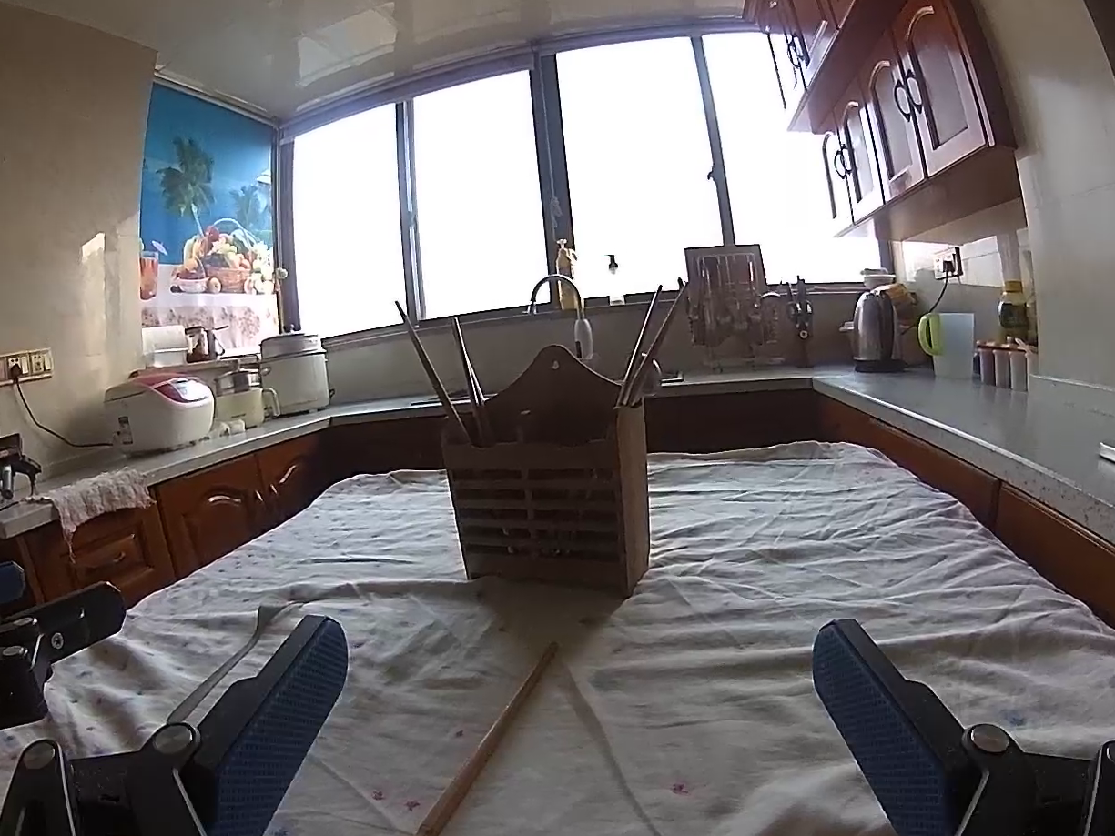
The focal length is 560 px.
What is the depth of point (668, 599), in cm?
38.9
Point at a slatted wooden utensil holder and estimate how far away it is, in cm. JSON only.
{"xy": [546, 504], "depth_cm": 41.2}
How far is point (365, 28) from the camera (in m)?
1.603
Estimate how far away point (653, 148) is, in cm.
199.9
